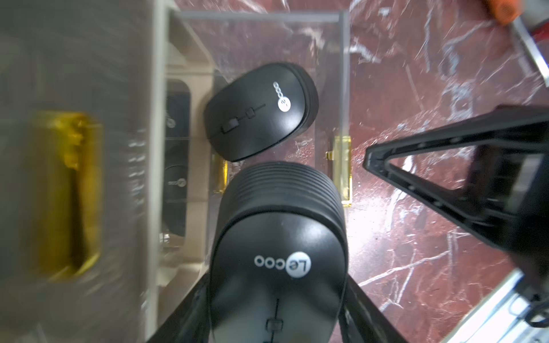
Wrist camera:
From where the picture was taken, pixel (151, 255) is about 0.11 m away.
From where the picture was taken, pixel (460, 100) is about 0.25 m away.
In this image, the depth of pixel (431, 301) is roughly 0.26 m.
Of pixel (367, 298) and pixel (412, 129), the camera is farther from pixel (412, 129).
Between pixel (448, 111) and pixel (86, 91), the one lying at greater depth is pixel (448, 111).
Straight-line distance, pixel (412, 129) to pixel (151, 255): 0.31 m.
